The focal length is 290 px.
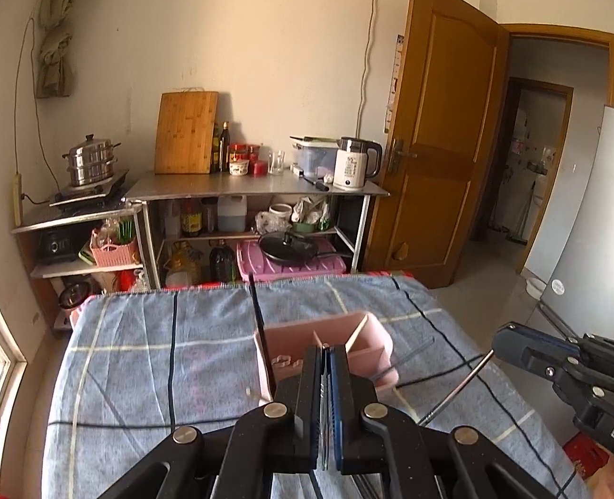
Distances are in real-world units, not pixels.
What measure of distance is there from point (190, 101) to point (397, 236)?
1.366 m

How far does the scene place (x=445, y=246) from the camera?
5.919 ft

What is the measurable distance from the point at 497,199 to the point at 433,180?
6.822ft

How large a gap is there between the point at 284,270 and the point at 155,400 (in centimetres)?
106.9

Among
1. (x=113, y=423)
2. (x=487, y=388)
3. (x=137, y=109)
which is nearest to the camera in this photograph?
(x=113, y=423)

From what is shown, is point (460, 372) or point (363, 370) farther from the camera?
point (460, 372)

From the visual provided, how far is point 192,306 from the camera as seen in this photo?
0.525 m

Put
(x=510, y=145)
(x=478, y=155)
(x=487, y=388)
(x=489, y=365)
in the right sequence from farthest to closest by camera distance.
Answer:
(x=510, y=145), (x=478, y=155), (x=489, y=365), (x=487, y=388)

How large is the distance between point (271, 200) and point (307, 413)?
166.1 centimetres

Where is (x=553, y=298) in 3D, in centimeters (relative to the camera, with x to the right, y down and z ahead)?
(86.3, 15.0, 74.1)

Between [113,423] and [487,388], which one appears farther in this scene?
[487,388]

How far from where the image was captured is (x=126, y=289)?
4.454 feet

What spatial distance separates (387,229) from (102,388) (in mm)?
1516

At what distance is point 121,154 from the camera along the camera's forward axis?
129.9cm

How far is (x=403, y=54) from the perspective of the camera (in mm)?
1146

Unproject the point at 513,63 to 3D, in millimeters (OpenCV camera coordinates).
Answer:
(2089, -2051, 2015)

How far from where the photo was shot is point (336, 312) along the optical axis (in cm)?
55.8

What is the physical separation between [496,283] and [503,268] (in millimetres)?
426

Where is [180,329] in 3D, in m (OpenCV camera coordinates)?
(-0.227, 0.136, 0.469)

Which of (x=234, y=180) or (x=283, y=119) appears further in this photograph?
(x=283, y=119)

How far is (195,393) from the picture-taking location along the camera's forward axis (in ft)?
1.170

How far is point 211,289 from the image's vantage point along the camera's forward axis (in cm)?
57.9

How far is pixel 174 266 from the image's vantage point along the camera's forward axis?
1412 millimetres
